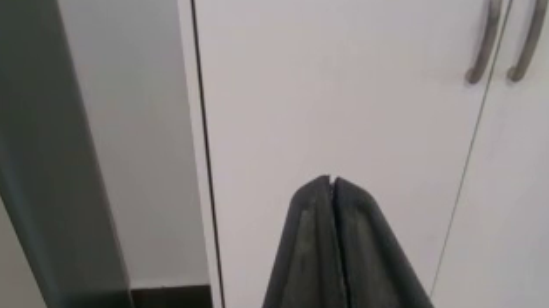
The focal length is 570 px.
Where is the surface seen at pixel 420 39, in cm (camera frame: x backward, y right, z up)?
(-43.8, 11.0, 8.5)

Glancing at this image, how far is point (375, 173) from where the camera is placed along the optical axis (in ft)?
1.66

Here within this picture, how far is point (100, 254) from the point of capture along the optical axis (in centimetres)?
75.4

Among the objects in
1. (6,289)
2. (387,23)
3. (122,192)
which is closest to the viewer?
(387,23)

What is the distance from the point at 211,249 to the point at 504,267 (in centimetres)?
31.5

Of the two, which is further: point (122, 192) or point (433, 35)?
point (122, 192)

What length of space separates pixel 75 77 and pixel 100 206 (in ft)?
0.58

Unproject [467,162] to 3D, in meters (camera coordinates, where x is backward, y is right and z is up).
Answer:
(-0.511, 0.174, -0.009)

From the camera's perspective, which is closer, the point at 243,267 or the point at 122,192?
the point at 243,267

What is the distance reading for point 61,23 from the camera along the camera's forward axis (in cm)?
65.9

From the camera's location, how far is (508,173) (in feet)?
1.71

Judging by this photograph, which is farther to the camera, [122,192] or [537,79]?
[122,192]

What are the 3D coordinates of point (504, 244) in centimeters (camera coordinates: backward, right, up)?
(-57.7, 23.8, -9.4)

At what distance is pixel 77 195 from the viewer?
2.224ft

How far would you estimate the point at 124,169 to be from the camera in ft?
2.58

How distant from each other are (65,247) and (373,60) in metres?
0.39

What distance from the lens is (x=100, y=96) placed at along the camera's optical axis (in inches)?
28.42

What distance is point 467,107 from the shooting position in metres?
0.48

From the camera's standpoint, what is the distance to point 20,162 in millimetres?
512

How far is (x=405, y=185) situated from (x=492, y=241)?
0.13 metres

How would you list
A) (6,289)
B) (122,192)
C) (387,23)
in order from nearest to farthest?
(387,23) < (6,289) < (122,192)

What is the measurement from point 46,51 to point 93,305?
0.31m

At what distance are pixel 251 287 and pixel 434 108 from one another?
0.26 metres
